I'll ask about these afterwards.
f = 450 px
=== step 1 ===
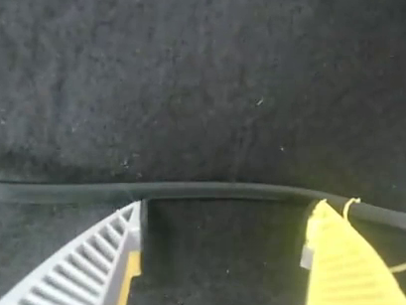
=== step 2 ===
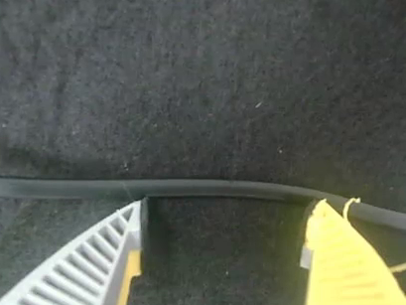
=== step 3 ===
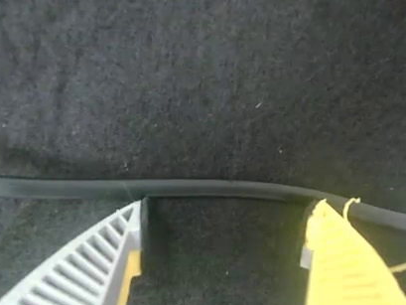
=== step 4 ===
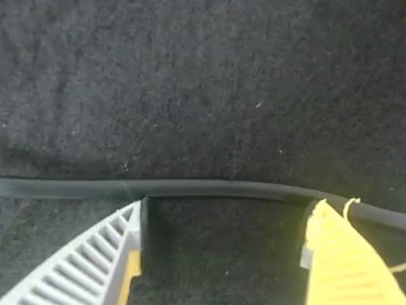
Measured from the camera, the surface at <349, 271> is 0.097 m away.
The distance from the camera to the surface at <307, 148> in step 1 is 0.121 m.
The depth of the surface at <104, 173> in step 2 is 0.119 m.
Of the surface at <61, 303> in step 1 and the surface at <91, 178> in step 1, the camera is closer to the surface at <61, 303> in step 1.
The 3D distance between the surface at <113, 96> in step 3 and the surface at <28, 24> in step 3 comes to 0.027 m.
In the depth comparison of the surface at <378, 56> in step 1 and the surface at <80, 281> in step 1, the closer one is the surface at <80, 281> in step 1.
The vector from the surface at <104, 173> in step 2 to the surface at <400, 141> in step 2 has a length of 0.080 m.
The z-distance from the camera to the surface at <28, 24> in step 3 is 0.109 m.
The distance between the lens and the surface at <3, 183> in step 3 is 0.106 m.
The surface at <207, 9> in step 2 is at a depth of 0.112 m.
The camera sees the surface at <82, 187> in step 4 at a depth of 0.114 m.
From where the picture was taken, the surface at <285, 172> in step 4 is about 0.123 m away.
